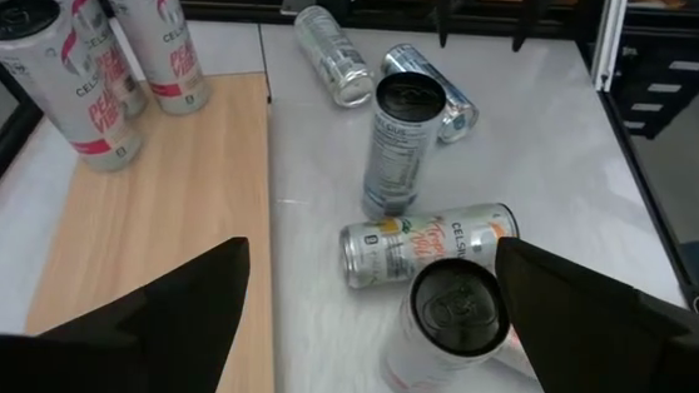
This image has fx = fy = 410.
The left/right displacement of the black-topped can at (449,331) relative to the tool tip is 51 millimetres to the right.
The gap between the jaw tips and the light wooden board at (150,212) is about 321 millimetres.
The approach depth from the fingertips to the black-topped can at (449,331) is about 75 millimetres.
Compared with the fingertips, the dark lid at (457,302) sits off to the side by 58 millimetres to the right.
